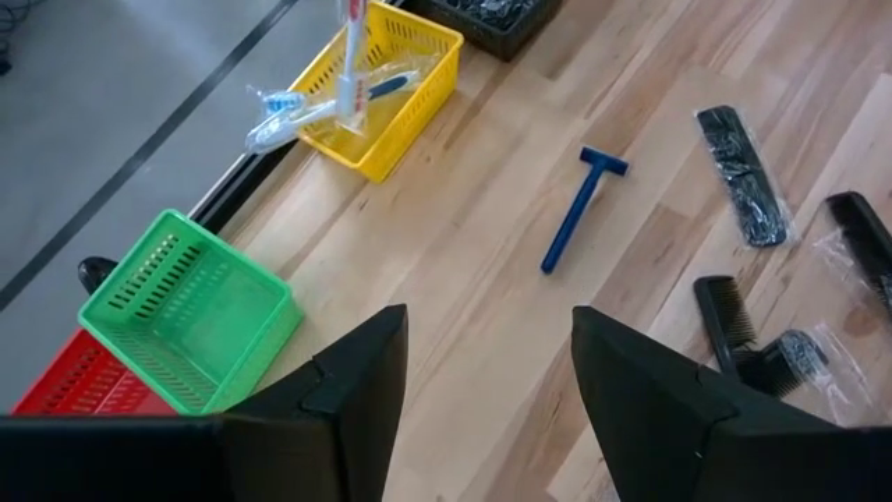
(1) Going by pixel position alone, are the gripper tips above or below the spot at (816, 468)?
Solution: Above.
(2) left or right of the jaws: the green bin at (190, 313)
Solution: Left.
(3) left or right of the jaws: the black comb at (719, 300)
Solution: Right.
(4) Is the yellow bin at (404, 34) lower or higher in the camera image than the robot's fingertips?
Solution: Higher.
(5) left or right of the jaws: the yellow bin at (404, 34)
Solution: Left.
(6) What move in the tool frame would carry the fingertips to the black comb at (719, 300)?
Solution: Right 18.4 cm, down 8.5 cm, forward 19.6 cm.
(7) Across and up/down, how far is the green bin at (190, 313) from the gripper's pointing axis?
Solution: Left 24.2 cm, down 13.0 cm.
